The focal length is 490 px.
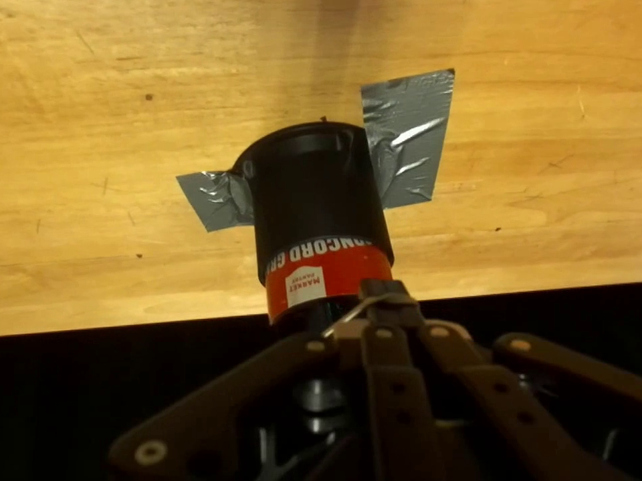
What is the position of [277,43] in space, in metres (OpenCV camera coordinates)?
(-0.020, -0.091, 0.225)

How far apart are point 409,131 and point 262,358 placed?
21.3 cm

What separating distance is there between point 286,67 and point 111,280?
0.267 m

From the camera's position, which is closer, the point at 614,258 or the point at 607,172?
the point at 607,172

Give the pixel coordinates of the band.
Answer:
(390,299)

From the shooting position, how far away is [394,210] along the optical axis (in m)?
0.375

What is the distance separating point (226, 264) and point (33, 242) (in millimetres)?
147

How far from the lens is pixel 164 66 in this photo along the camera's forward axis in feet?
0.743

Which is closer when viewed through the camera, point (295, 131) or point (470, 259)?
point (295, 131)

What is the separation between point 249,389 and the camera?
0.335ft

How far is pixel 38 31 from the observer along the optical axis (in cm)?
20.1

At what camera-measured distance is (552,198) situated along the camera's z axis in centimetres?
38.9

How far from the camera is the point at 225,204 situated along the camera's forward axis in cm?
33.4

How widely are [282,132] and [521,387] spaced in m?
0.207

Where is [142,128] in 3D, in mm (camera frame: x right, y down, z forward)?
(-97, -61, 261)

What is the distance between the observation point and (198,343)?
2.254 feet

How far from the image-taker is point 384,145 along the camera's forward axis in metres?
0.300
